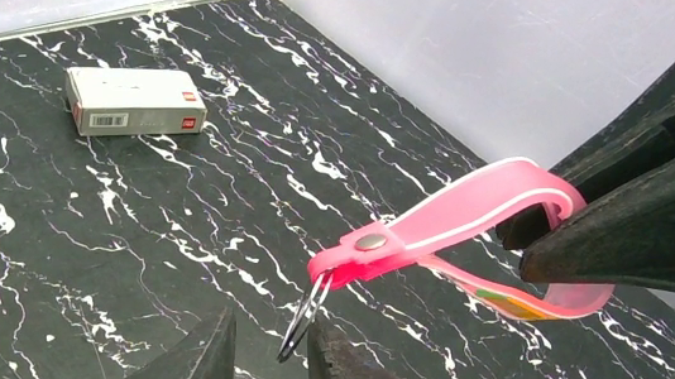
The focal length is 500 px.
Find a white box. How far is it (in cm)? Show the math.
Location: (120, 100)
Endpoints: (68, 101), (202, 101)
Size in the image = 202 − 68 = 134 px
Actual size ≈ 11.6 cm
Depth = focal length × actual size / size in the image = 500 × 11.6 / 134 = 43.3 cm
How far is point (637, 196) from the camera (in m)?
0.121
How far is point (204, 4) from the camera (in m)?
0.647
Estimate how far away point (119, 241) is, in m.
0.377
